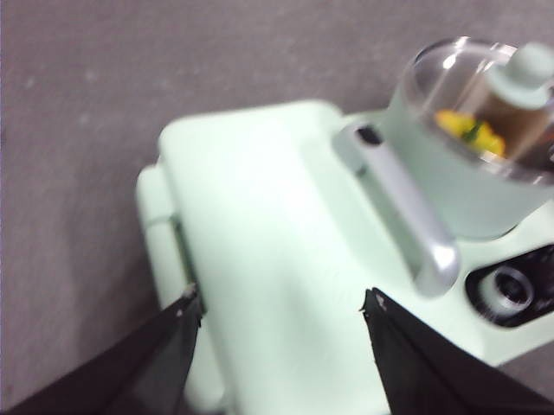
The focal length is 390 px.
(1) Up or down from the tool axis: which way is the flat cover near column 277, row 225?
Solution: down
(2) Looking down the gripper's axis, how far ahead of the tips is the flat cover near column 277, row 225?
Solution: 0.151 meters
